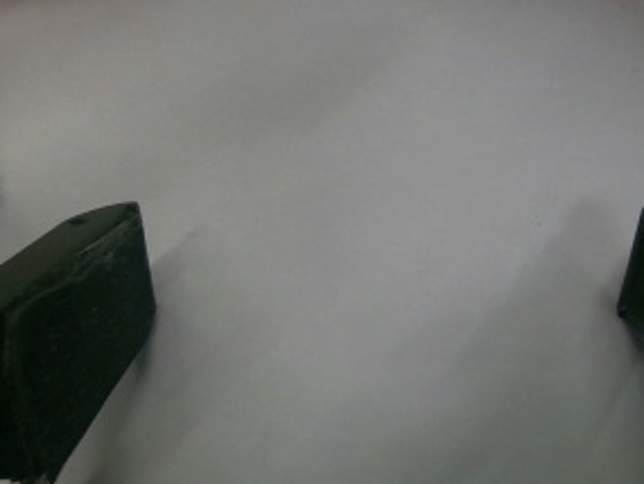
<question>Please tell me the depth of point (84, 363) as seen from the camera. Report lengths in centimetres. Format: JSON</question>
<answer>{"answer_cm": 7.1}</answer>
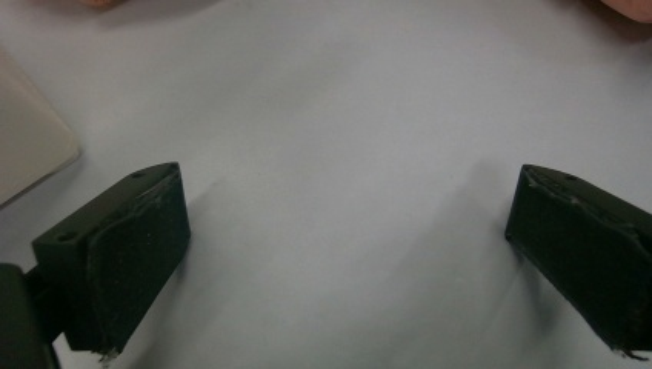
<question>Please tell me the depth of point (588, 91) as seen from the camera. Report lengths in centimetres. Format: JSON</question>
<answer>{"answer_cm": 12.5}</answer>
